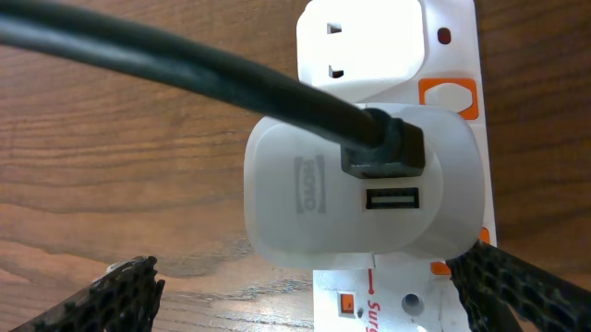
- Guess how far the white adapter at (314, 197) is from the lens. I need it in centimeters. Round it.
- Depth: 8 centimeters.
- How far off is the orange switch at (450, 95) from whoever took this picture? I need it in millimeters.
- Somewhere near 108 millimeters.
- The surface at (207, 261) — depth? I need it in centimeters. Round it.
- Looks like 16 centimeters.
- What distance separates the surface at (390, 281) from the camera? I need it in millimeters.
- Roughly 107 millimeters from the viewpoint.
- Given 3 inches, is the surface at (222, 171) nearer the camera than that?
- no
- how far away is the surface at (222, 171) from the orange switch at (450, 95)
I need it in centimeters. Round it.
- Close to 11 centimeters.
